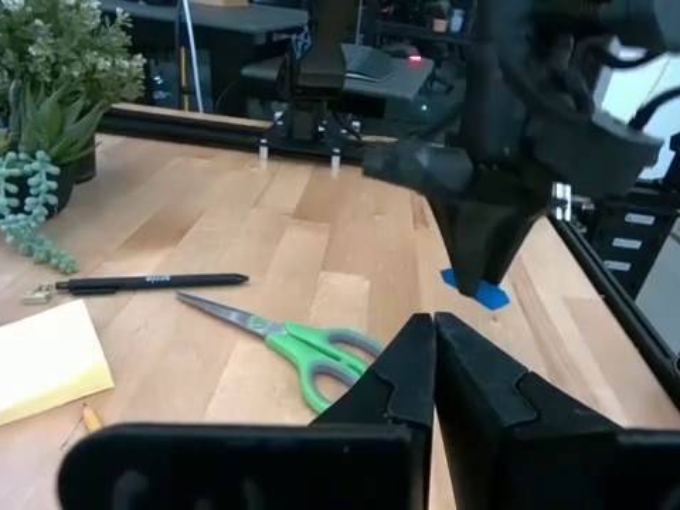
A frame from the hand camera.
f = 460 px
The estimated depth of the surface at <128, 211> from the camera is 50.5 centimeters.
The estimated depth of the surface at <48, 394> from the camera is 27.7 centimeters.
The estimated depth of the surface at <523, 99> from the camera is 24.0 centimeters.
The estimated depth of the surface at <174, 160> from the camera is 64.7 centimeters.
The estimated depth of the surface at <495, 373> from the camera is 7.2 centimeters.
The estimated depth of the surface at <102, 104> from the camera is 47.2 centimeters.
